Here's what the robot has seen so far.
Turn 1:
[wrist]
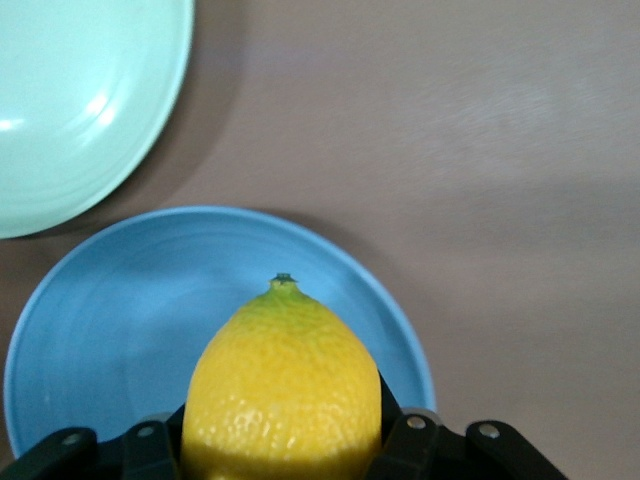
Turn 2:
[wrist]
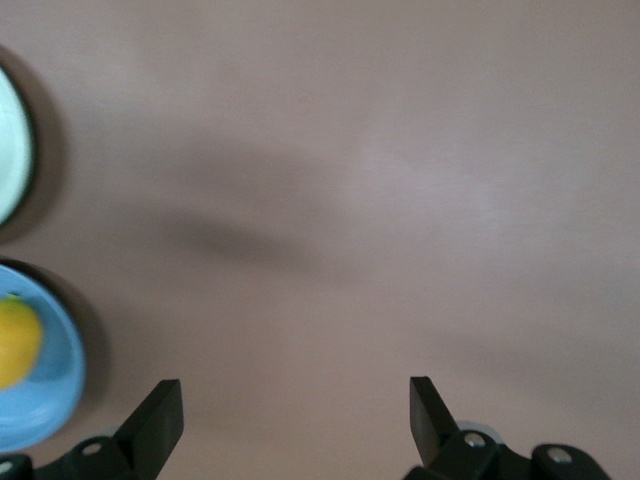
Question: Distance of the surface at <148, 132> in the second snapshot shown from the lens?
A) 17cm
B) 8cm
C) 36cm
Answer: C

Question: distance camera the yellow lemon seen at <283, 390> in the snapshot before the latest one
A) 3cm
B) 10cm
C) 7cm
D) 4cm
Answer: B

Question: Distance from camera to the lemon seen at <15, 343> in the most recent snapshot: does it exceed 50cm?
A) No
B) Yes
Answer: A

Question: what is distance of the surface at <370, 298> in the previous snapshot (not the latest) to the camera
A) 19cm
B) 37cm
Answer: A

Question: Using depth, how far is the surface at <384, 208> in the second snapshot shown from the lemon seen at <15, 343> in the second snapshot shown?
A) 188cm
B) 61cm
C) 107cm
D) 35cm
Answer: D

